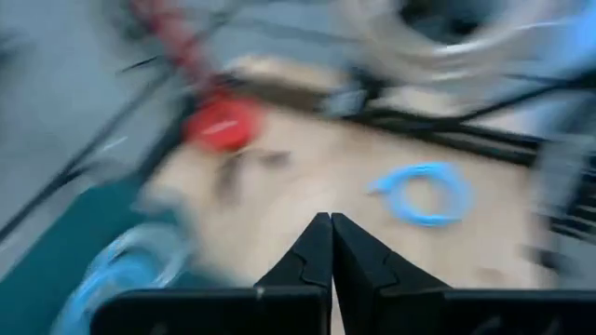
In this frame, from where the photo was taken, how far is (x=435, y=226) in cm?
54.8

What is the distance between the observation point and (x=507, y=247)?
1.713 feet

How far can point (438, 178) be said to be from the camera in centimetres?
60.8

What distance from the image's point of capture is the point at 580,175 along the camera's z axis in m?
0.59

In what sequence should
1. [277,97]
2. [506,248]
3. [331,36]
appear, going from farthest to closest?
[331,36] > [277,97] > [506,248]

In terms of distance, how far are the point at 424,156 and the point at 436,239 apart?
0.20 m

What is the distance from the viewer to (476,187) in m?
0.60

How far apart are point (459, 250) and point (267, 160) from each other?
402mm

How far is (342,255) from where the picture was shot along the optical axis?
0.275 feet

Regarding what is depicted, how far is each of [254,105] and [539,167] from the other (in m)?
0.65

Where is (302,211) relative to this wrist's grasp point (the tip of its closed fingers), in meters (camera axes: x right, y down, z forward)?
(-0.007, 0.058, 0.457)

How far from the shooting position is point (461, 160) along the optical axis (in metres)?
0.65

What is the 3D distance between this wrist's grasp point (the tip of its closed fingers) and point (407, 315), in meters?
0.06

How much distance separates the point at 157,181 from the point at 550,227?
0.75 m

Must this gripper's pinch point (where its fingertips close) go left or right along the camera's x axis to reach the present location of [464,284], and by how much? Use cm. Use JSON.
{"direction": "right", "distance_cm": 25.5}

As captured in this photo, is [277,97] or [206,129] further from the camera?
[277,97]

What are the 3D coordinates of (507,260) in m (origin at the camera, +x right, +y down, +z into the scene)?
(0.353, 0.153, 0.509)

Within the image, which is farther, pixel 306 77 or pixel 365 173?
pixel 306 77

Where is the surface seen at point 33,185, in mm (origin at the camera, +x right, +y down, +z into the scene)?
(-1313, 75, 1469)

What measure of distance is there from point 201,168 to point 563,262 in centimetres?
68.0

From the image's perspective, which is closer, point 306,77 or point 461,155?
point 461,155

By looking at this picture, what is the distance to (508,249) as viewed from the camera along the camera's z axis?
0.52 m

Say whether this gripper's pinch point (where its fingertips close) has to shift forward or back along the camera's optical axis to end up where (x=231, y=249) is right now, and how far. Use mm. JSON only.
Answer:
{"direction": "forward", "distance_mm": 410}

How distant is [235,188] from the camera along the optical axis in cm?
59.6

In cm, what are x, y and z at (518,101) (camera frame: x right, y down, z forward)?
(42.2, -13.3, 57.8)

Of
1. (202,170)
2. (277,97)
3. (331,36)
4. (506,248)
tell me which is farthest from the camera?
(331,36)
